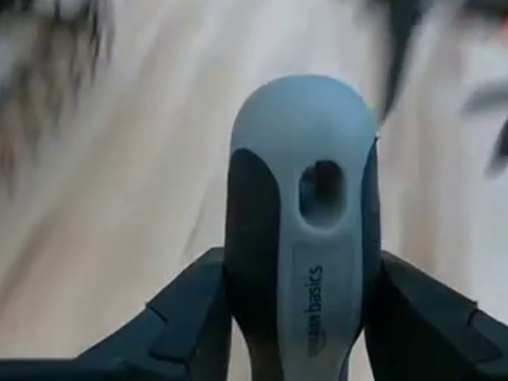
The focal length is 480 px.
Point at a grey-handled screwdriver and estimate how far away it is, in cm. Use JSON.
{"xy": [300, 237], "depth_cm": 8.2}
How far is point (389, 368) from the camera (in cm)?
8.3
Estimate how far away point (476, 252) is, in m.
0.294
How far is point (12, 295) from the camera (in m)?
0.259
